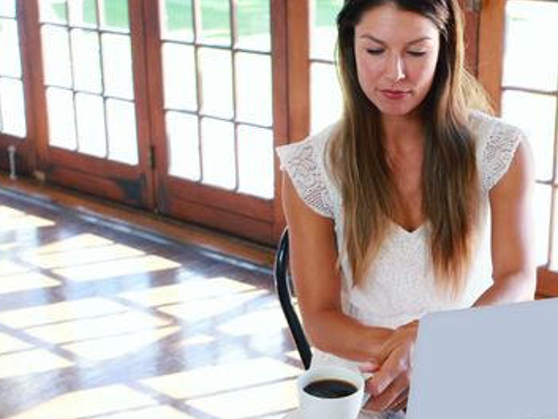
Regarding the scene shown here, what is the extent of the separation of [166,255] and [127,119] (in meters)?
0.82

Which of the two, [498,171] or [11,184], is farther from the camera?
[11,184]

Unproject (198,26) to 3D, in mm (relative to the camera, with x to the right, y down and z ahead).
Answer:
(-329, -752, 4169)

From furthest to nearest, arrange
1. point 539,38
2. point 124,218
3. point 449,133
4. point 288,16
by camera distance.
1. point 124,218
2. point 288,16
3. point 539,38
4. point 449,133

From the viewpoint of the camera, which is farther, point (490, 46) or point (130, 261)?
point (130, 261)

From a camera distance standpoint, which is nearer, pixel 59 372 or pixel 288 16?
pixel 59 372

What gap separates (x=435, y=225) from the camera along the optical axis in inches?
65.5

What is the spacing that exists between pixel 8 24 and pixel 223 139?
1523 millimetres

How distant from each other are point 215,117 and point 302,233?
2578 millimetres

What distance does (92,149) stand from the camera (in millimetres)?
4895

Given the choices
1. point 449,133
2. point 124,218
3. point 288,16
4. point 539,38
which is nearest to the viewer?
point 449,133

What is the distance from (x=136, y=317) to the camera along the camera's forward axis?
3.60 m

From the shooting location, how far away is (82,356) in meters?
3.30

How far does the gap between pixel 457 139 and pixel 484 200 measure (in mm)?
113

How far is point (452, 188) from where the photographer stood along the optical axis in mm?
1661

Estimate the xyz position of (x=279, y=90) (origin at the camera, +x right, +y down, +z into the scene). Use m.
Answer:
(0.00, -0.46, 3.93)

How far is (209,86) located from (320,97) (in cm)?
59

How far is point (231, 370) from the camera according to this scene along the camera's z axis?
3.17 meters

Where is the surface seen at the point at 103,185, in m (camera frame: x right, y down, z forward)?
(-0.83, -0.11, 4.85)

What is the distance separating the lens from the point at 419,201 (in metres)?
1.70

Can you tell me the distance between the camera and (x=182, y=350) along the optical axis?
3.32 meters

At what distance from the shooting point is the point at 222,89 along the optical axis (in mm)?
4196

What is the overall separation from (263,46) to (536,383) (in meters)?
2.91
